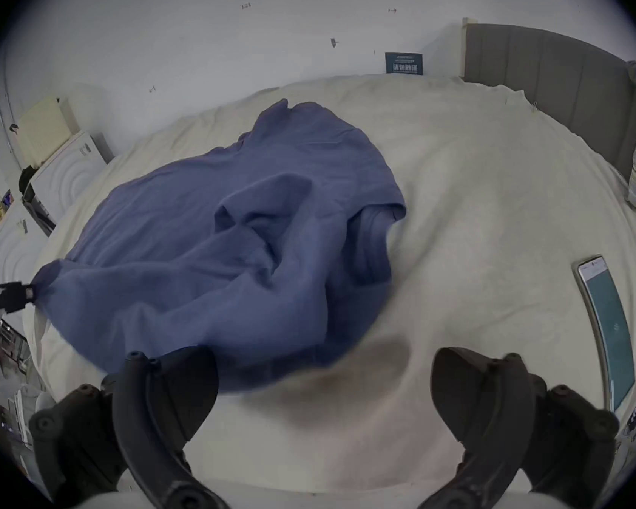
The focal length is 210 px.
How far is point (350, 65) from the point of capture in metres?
0.691

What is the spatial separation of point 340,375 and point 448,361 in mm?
63

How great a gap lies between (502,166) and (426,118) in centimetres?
15.6

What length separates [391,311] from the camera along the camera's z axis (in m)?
0.130

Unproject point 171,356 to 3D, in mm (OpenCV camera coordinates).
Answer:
(-59, 41, 67)

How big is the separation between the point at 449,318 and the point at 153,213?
0.359m

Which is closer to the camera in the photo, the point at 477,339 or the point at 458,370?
the point at 458,370

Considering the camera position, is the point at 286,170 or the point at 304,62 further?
the point at 304,62

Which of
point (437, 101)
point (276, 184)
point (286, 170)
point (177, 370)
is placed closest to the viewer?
point (177, 370)

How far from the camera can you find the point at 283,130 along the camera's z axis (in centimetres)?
30.2

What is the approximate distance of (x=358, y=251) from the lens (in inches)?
6.12

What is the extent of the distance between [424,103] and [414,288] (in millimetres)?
403

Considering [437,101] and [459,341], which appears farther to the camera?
[437,101]

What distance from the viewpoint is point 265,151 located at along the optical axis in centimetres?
27.1

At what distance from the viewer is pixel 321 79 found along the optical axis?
701 mm

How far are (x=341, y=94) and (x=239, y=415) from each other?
61.1cm

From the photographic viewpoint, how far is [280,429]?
0.320 feet

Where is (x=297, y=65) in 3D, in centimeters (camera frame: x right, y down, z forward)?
(-9.6, -82.9, 70.1)

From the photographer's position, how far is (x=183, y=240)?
201 millimetres

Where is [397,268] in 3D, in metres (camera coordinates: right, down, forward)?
(0.057, 0.010, 0.147)

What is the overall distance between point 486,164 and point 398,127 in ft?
0.461

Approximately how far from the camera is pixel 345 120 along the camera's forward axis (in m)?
0.312

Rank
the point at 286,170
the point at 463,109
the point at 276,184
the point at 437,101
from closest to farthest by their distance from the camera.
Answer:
the point at 276,184 → the point at 286,170 → the point at 463,109 → the point at 437,101
